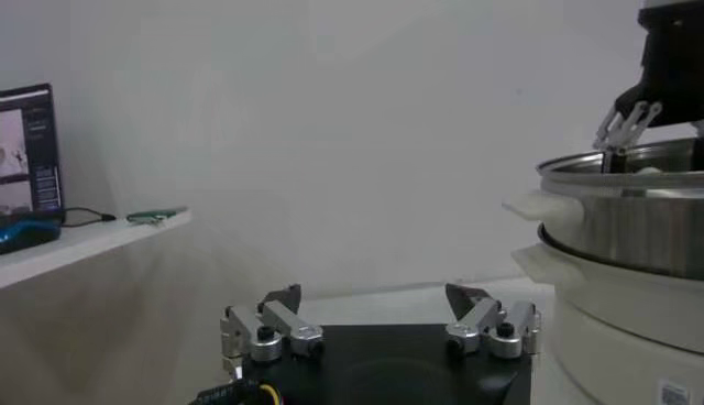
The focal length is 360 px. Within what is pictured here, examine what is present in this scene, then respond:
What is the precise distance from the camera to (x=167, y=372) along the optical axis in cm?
77.7

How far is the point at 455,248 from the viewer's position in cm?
66.9

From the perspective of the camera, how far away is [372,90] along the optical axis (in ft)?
2.09

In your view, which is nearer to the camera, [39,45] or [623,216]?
[623,216]

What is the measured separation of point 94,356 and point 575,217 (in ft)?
3.15

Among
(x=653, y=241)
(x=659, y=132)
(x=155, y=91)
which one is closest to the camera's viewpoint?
(x=653, y=241)

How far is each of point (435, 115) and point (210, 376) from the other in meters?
0.70

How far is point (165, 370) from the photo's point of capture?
2.547 ft

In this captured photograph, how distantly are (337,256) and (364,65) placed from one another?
353 mm

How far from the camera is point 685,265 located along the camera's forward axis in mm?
240

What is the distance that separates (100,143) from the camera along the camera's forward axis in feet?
2.32

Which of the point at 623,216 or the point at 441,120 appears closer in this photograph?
the point at 623,216

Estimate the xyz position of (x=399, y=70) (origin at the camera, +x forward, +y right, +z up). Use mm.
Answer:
(626, 77, 234)

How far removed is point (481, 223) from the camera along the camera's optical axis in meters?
0.66

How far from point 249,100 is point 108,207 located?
370 millimetres

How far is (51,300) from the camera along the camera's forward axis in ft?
2.55

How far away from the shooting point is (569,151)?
2.025 feet

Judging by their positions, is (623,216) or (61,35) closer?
(623,216)

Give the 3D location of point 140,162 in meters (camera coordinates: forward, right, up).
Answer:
(0.705, -0.423, 0.085)

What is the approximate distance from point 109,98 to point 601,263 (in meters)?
0.82

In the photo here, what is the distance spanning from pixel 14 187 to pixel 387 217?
0.67 m

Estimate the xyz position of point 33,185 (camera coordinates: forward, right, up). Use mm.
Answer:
(633, -570, 36)

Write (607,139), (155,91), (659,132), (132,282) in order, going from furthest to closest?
1. (132,282)
2. (155,91)
3. (659,132)
4. (607,139)
